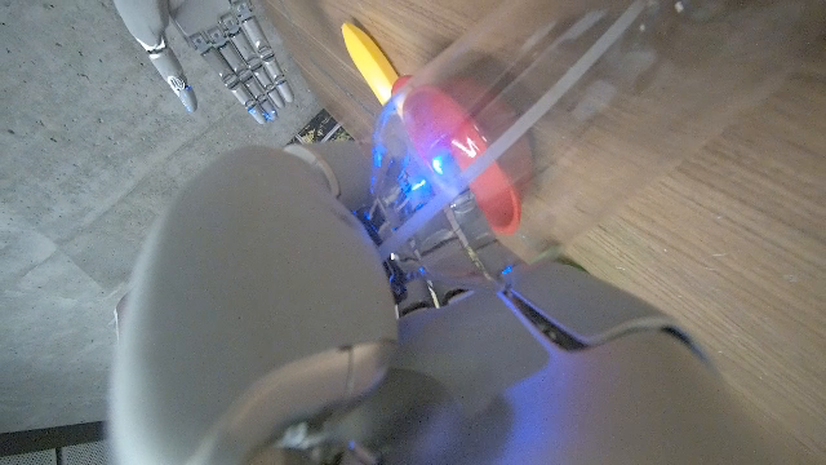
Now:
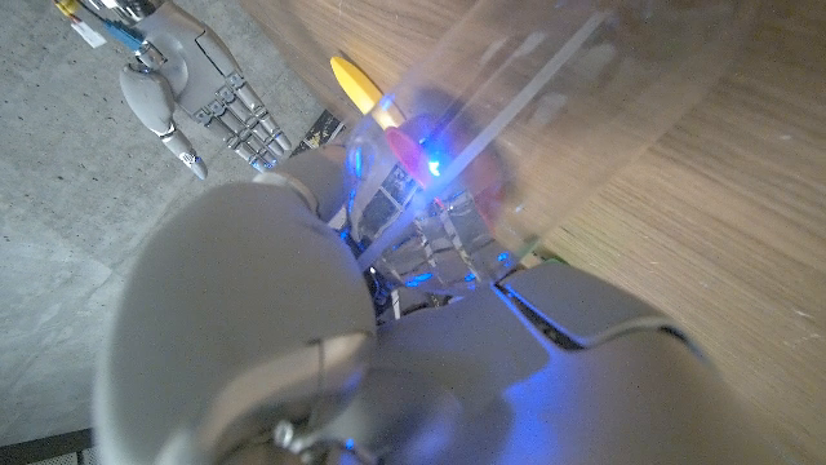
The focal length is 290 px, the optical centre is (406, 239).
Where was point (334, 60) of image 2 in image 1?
[347, 27]
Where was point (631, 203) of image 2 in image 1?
[715, 166]
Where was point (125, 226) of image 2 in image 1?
[82, 199]
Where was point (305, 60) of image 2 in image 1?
[309, 45]
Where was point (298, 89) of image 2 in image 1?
[297, 84]
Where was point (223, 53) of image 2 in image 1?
out of view
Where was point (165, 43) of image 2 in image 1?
out of view
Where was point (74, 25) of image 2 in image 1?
out of view
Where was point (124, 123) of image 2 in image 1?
[99, 84]
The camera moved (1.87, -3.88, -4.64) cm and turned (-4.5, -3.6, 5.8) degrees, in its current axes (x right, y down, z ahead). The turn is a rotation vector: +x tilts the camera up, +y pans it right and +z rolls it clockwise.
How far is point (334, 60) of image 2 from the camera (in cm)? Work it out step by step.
In image 1: (347, 27)
Lens distortion: small, but non-square pixels can throw off triangulation
Depth by eye: about 37.7 cm
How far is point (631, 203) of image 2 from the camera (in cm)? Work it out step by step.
In image 1: (715, 166)
Lens distortion: small
Corrected for the turn = (715, 166) rotated by (4.5, 3.6, -5.8) degrees = (755, 99)
Disparity in x = 755 - 631 = 124 px
Pixels from centre = 755 - 406 = 349 px
Depth = (focal length * move right - pixels from centre * move ahead) / disparity = (290 * 1.87 - 349 * (-4.64)) / 124 = (542.3 - (-1619.36)) / 124 = 2161.66 / 124 = 17.4 cm
